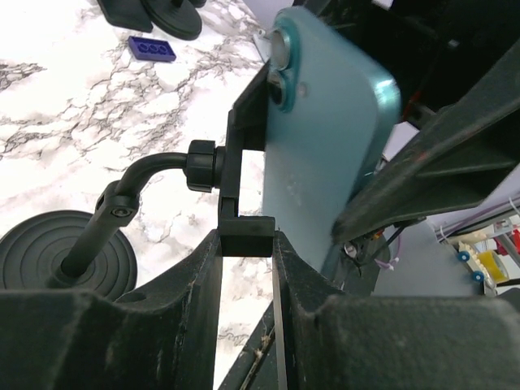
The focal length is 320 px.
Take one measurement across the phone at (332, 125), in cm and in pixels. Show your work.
True span ≈ 8.7 cm
Opposite edges: (328, 253), (335, 31)
Apparent span = √((335 - 328)² + (253 - 31)²) = 222 px
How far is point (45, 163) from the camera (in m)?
0.305
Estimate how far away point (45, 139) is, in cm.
31.5
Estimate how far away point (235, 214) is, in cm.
14.0
